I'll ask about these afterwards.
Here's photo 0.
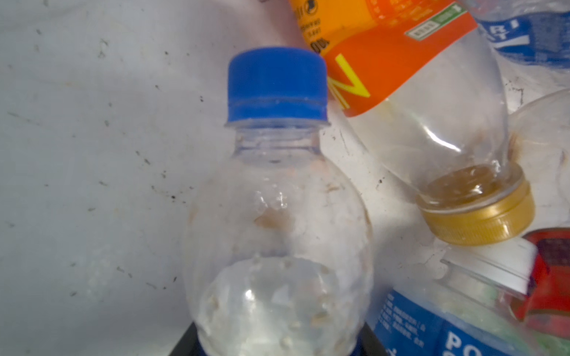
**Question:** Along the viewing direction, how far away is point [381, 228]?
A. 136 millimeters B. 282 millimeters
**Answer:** A

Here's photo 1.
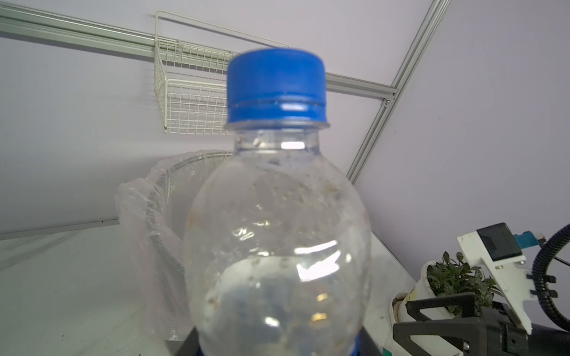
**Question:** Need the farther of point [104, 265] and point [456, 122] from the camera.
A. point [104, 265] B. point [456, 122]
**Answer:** B

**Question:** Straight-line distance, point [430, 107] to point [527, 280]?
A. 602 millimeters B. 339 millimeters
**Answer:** A

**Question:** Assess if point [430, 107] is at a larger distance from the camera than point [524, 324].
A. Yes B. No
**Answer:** A

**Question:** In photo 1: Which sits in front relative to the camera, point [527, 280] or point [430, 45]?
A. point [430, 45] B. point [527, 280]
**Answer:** B

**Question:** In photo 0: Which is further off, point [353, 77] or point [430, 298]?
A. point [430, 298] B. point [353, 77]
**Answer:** A

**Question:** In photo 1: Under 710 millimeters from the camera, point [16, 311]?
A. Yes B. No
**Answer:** A

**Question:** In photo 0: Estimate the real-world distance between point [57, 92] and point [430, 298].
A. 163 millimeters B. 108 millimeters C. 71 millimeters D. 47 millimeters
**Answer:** A

